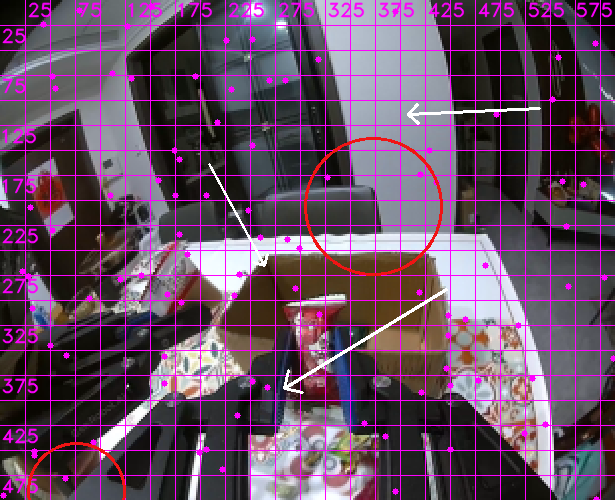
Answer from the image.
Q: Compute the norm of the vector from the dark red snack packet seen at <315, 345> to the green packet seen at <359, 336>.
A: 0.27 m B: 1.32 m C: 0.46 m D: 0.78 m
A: A
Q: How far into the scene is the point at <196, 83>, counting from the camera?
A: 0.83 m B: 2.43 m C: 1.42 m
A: B
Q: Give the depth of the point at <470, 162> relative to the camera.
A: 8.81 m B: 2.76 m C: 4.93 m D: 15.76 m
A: B
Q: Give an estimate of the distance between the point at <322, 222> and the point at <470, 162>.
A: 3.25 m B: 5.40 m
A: A
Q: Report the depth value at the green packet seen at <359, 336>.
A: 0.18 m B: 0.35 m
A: B
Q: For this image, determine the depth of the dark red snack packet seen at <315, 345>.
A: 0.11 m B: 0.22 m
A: A
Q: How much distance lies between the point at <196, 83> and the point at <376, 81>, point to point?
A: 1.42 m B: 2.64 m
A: B
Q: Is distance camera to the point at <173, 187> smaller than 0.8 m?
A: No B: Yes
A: A
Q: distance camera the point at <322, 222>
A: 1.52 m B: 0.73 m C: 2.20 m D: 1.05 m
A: B
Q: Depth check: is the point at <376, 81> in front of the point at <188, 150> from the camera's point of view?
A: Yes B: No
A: A
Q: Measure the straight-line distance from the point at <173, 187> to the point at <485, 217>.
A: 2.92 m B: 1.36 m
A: A
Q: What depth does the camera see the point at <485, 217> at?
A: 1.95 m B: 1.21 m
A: A
